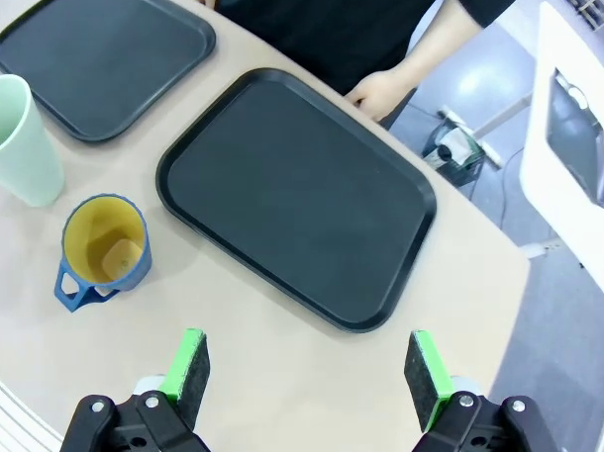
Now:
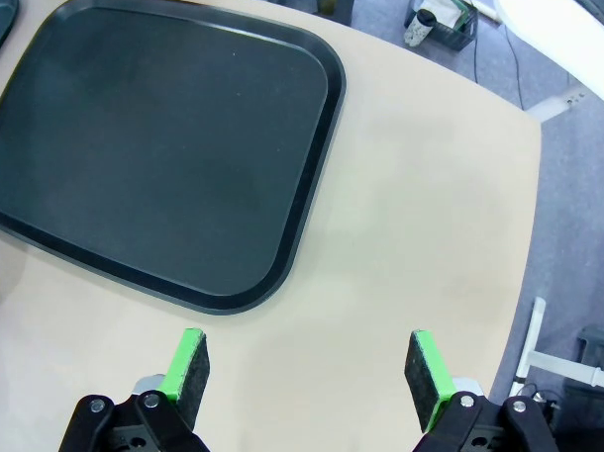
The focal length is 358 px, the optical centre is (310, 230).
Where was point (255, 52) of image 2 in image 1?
[389, 174]
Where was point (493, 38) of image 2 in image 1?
[491, 180]
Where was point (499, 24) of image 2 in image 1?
[499, 168]
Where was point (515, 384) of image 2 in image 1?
out of view
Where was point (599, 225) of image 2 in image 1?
[543, 355]
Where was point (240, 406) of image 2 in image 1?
[333, 400]
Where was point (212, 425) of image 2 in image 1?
[310, 413]
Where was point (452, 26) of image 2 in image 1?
[461, 163]
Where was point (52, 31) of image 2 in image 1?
[248, 85]
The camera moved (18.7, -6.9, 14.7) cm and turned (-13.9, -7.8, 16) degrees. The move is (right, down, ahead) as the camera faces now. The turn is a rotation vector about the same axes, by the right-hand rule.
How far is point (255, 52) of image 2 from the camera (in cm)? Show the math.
Match in image 1: (389, 174)
Lens distortion: too large to triangulate
Depth by eye ≈ 30.6 cm
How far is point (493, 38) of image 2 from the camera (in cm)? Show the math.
Match in image 1: (491, 180)
Lens distortion: too large to triangulate
Depth by eye ≈ 133.7 cm
